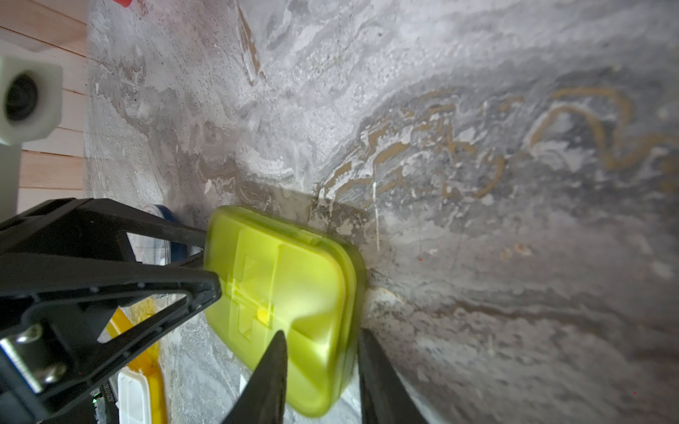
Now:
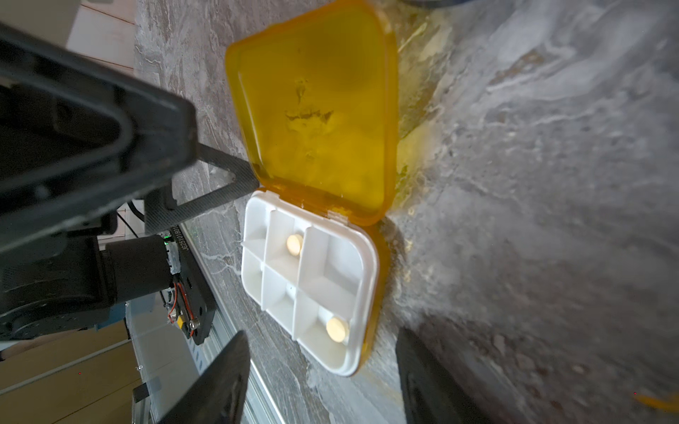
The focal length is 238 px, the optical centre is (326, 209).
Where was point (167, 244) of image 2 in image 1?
[95, 401]
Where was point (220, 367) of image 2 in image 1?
on the gripper
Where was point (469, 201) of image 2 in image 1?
[189, 361]
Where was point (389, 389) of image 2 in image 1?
out of view
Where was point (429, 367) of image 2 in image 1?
on the gripper
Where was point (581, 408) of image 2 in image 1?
out of view
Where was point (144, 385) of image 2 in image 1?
out of view
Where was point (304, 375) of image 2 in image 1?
out of view
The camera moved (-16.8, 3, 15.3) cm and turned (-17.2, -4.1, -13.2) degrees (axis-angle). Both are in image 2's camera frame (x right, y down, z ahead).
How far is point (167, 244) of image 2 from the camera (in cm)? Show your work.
In image 1: (95, 401)
Lens distortion: small, but non-square pixels can throw off triangulation
Estimated depth ≈ 26.5 cm
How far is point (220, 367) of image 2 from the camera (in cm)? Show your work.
In image 1: it moves with the camera, so can't triangulate
Estimated depth ≈ 7.3 cm
